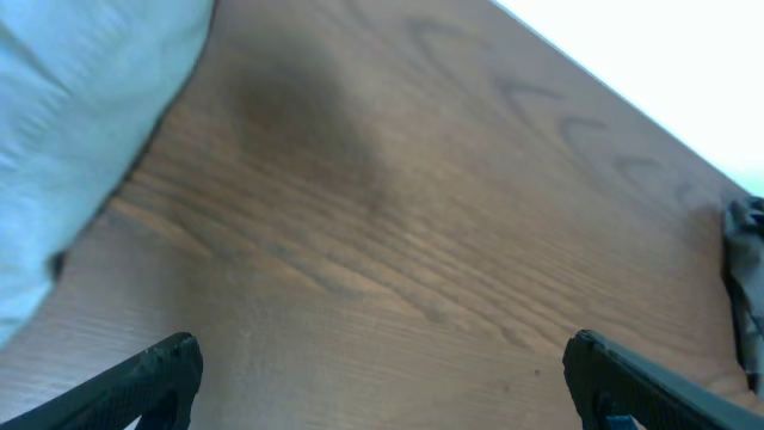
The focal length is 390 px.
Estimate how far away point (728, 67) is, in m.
0.439
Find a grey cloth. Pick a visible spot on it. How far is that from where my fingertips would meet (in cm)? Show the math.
Where the fingertips would meet: pixel (381, 352), depth ~ 9.5 cm
Grey cloth: pixel (744, 215), depth ~ 56.4 cm
Ahead = object depth - fingertip depth = 56.4 - 9.5 = 46.9 cm
Right of the fingertips ~ 52.8 cm
Down from the fingertips ~ -3.3 cm
Distance = sqrt(ahead**2 + right**2 + down**2) = sqrt(46.9**2 + 52.8**2 + (-3.3)**2) = 70.7 cm
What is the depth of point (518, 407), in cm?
33.4
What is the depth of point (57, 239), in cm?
18.8
